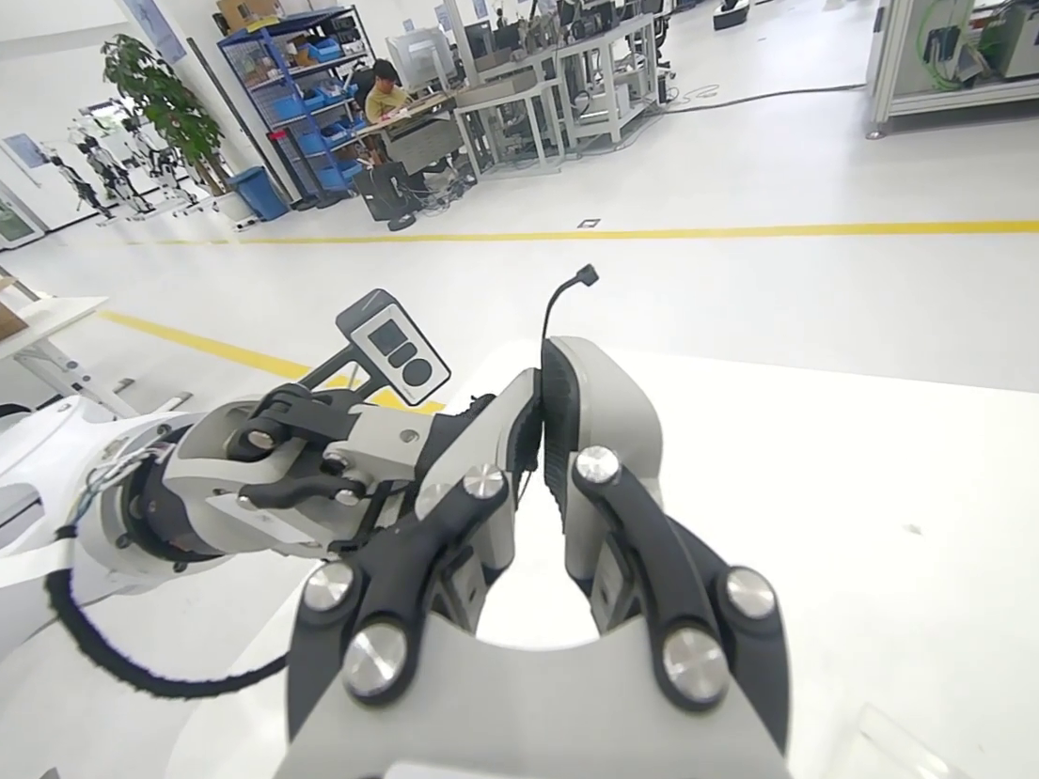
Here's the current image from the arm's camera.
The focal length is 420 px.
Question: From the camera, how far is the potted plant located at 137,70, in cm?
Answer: 402.3 cm

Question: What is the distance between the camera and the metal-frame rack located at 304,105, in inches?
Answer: 168.2 in

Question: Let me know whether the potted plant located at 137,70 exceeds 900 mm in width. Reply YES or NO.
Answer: NO

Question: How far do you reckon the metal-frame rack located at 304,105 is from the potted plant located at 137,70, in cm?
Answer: 148.8 cm

